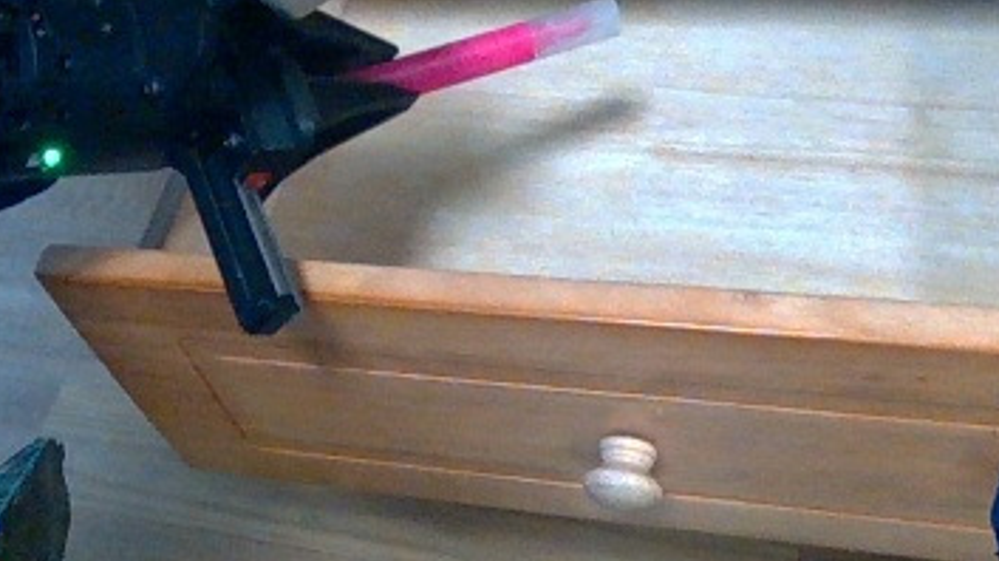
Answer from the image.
What is the forward (approach-axis) distance from the jaw tips to the marker seen at (502, 49)?
About 31.5 cm along the axis.
